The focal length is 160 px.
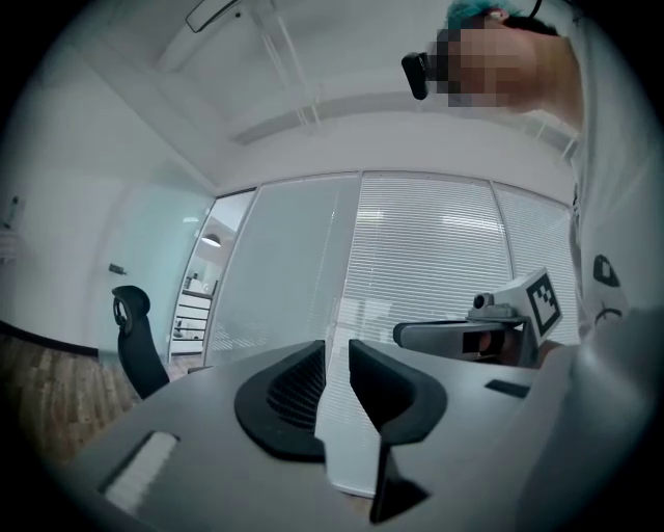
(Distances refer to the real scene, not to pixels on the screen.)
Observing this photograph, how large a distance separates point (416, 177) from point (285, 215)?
1.133 metres

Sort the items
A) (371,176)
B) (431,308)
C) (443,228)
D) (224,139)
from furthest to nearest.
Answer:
1. (224,139)
2. (371,176)
3. (443,228)
4. (431,308)

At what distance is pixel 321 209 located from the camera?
1.197 metres

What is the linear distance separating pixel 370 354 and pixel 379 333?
0.827 meters

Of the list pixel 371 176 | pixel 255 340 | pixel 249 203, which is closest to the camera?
pixel 255 340

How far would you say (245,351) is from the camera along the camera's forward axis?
38.75 inches

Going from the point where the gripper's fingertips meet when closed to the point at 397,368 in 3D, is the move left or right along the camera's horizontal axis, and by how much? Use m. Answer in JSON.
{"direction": "right", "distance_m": 0.023}

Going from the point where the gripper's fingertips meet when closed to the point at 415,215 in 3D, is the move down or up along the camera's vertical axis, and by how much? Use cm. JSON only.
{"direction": "up", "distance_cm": 39.0}

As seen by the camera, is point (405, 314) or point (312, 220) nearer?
point (405, 314)

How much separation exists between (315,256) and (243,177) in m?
1.652

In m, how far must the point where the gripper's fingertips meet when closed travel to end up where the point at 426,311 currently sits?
0.860

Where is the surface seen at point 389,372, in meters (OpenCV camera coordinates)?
(0.028, 0.055, 0.068)

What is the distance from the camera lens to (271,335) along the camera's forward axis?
3.194ft

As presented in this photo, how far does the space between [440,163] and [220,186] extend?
8.898ft

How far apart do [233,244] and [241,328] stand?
800mm

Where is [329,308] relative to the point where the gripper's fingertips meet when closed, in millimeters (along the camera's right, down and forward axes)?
(-39, 211, 822)

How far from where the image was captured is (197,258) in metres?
1.826

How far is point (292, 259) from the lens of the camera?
111.9 centimetres

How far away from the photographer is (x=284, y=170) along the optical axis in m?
1.480

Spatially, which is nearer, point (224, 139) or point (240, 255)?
point (240, 255)

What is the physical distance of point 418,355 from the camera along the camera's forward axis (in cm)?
7.3

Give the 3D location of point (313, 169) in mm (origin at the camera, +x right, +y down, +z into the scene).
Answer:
(-198, -909, 1352)

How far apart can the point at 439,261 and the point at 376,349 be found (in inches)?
38.05

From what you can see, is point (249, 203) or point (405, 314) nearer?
point (405, 314)

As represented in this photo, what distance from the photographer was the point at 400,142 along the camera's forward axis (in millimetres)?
1203

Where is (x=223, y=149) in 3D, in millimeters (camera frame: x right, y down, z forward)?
(-1750, -1828, 1816)

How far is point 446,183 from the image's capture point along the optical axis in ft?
3.216
